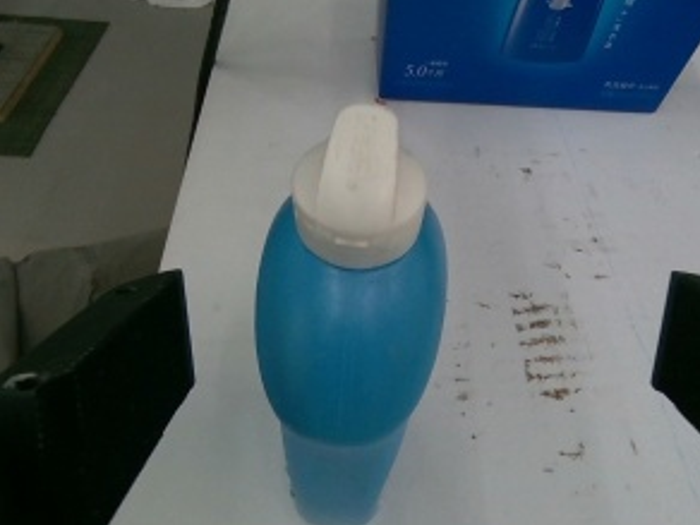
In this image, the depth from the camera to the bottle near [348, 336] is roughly 12.8 centimeters.
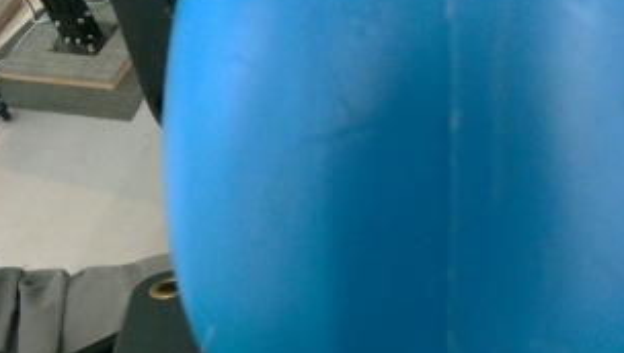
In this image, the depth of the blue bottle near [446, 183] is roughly 4.4 centimeters.
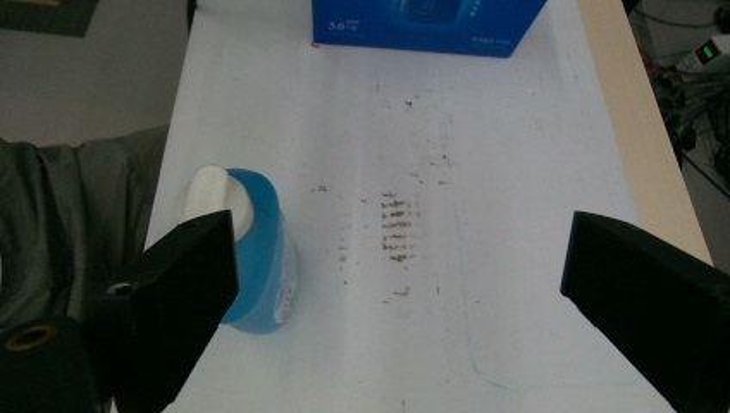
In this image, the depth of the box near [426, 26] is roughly 42.0 centimeters.
